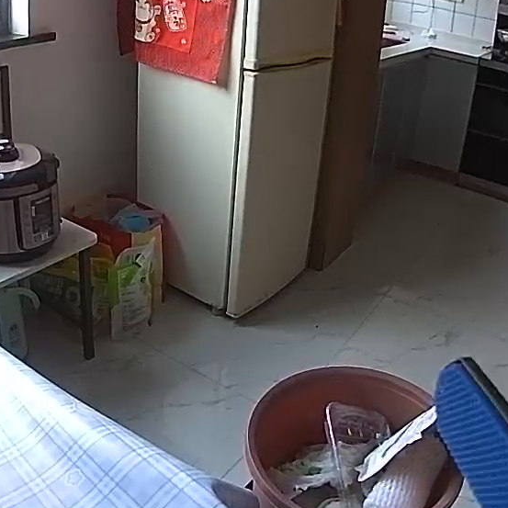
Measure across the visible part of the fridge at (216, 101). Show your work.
Actual span ≈ 63.9 cm
Edge pixels: (138, 92), (325, 114)
Span in pixels = √((325 − 138)² + (114 − 92)²) = 188 px
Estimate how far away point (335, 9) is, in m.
1.780
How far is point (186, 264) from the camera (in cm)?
196.0
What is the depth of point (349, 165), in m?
2.181
